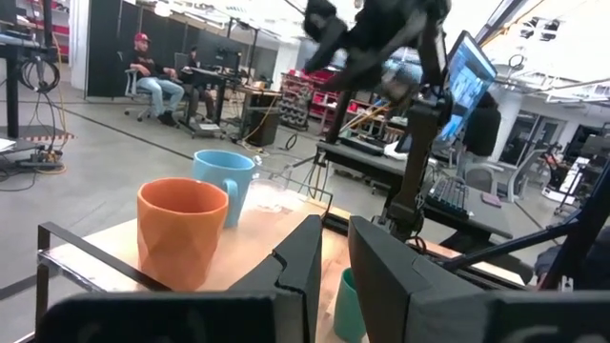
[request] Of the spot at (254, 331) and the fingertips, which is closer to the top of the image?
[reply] The fingertips.
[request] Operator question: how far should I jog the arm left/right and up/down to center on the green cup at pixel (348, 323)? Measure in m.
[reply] Right 0.052 m, then down 0.328 m.
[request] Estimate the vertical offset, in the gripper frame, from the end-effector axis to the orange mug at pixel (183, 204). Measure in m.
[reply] Down 0.090 m.
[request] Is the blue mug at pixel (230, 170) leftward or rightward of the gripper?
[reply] Left.
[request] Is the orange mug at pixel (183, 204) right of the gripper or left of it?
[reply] Left.
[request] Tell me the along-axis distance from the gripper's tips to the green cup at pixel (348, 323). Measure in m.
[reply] 0.277 m.
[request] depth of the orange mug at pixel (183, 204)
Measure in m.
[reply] 0.337 m.
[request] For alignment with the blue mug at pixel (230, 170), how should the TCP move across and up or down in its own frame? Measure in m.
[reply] Left 0.116 m, then down 0.080 m.
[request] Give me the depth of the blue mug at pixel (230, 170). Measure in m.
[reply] 0.416 m.
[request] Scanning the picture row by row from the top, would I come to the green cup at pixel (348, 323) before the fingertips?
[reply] No.
